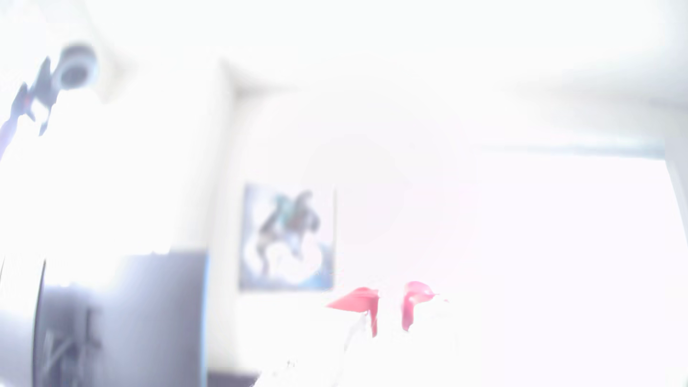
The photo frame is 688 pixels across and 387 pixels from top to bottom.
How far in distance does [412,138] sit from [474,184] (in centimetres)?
19.8

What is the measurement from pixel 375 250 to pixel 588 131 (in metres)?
0.680

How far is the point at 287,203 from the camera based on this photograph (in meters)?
1.043

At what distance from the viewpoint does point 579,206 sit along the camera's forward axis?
977mm

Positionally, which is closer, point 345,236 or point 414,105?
point 345,236

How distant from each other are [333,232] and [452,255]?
0.891 feet

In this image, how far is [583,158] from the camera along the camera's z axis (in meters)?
1.035

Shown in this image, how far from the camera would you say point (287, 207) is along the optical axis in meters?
1.038

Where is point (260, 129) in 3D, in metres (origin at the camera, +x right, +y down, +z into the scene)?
(-0.270, -0.194, 1.145)

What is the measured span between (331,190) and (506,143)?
0.459 meters

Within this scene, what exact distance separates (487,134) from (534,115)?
159 mm

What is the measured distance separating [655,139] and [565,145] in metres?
0.351

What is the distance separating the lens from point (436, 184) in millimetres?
1039

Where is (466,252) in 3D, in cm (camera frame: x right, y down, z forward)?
(23.3, 11.2, 95.6)

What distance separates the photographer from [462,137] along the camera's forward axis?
1.091 m

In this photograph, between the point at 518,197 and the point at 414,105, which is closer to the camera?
the point at 518,197

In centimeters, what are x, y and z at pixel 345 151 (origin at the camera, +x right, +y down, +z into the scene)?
(-3.9, -12.8, 109.8)

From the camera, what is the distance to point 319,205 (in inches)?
40.77

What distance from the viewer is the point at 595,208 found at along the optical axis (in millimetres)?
970

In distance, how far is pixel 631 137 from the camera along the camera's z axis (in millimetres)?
1046

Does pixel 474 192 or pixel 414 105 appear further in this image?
pixel 414 105
